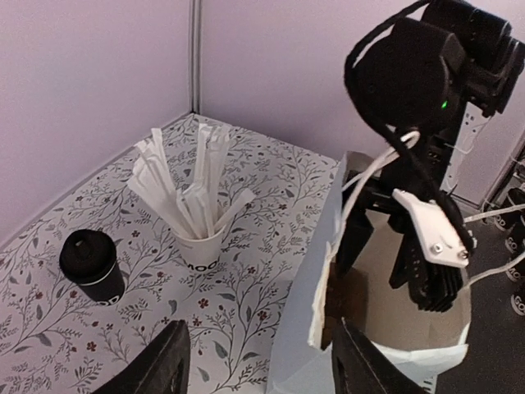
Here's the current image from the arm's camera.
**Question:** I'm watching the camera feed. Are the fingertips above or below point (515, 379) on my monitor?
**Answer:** The fingertips appear above point (515, 379) in the shot.

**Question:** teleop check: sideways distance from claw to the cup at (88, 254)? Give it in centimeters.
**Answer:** About 23.4 cm to the left, I think.

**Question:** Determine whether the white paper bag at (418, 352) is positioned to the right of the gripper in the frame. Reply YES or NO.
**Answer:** YES

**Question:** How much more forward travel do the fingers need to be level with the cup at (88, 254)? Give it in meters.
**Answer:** I'd say 0.194 m.

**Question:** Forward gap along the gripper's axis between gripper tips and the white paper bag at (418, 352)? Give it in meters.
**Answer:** 0.020 m more.

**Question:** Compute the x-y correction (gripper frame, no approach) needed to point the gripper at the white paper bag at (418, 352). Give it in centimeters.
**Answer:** Go 10.0 cm to the right and 6.4 cm down.

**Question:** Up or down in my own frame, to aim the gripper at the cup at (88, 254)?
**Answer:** For pointing at the cup at (88, 254), the required vertical shift in the end effector's frame is down.

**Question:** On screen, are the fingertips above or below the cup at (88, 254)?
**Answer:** In the photo, the fingertips are below the cup at (88, 254).

